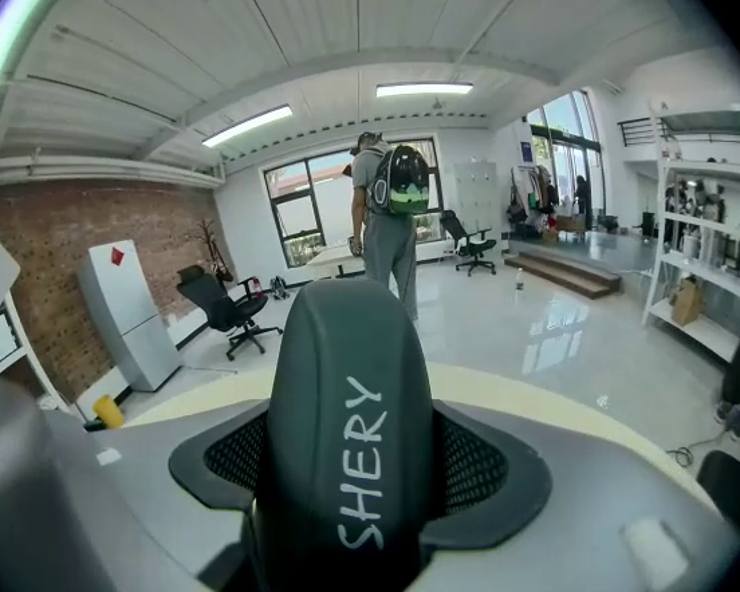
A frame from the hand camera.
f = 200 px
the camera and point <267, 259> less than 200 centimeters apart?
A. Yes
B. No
B
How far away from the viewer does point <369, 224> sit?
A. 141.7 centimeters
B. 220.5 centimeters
A
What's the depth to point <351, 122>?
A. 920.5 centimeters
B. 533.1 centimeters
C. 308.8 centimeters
C
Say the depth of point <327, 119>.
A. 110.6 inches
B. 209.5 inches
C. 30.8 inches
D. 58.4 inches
A
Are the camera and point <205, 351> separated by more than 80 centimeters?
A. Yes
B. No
A
